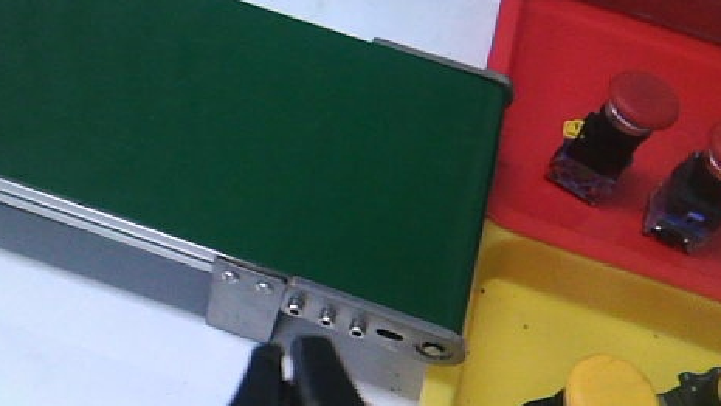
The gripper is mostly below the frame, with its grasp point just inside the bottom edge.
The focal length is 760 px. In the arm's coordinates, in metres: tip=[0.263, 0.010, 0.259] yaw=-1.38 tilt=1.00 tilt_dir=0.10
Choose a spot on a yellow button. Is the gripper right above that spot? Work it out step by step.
Yellow button: pixel (611, 403)
Spot straight below the gripper: below the image
Error right in the image ≈ 0.147 m
Error up in the image ≈ 0.069 m
Image right, in the arm's axes = (cos(yaw), sin(yaw)) = (cos(-1.38), sin(-1.38)) = (0.190, -0.982)
Image up, in the arm's axes = (-sin(yaw), cos(yaw)) = (0.982, 0.190)
Move = error right · image right + error up · image up = 0.147 · (0.190, -0.982) + 0.069 · (0.982, 0.190) = (0.096, -0.131) m
New position = tip + move = (0.263, 0.010) + (0.096, -0.131) = (0.359, -0.121) m
Distance to move = √(0.096² + (-0.131)²) = 0.162 m
Lined up (within 0.02 m)? 0.162 ≥ 0.02, so no
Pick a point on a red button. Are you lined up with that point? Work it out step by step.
Red button: pixel (642, 98)
Spot straight below the gripper: below the image
Error right in the image ≈ 0.201 m
Error up in the image ≈ 0.230 m
Image right, in the arm's axes = (cos(yaw), sin(yaw)) = (cos(-1.38), sin(-1.38)) = (0.190, -0.982)
Image up, in the arm's axes = (-sin(yaw), cos(yaw)) = (0.982, 0.190)
Move = error right · image right + error up · image up = 0.201 · (0.190, -0.982) + 0.230 · (0.982, 0.190) = (0.264, -0.154) m
New position = tip + move = (0.263, 0.010) + (0.264, -0.154) = (0.527, -0.144) m
Distance to move = √(0.264² + (-0.154)²) = 0.306 m
Lined up (within 0.02 m)? 0.306 ≥ 0.02, so no
